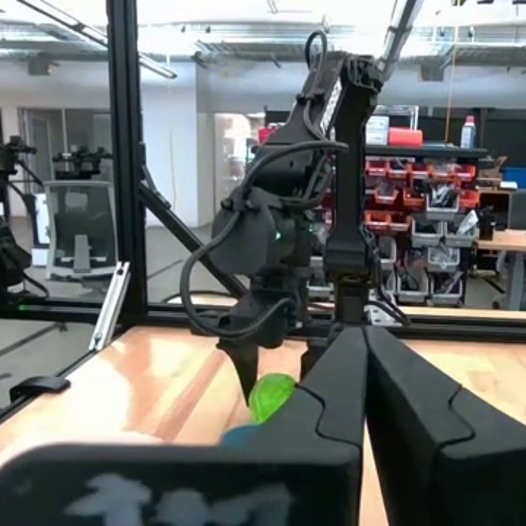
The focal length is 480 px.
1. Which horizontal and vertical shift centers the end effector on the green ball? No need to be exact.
left: 5 centimetres, then down: 23 centimetres
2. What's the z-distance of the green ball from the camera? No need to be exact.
49 centimetres
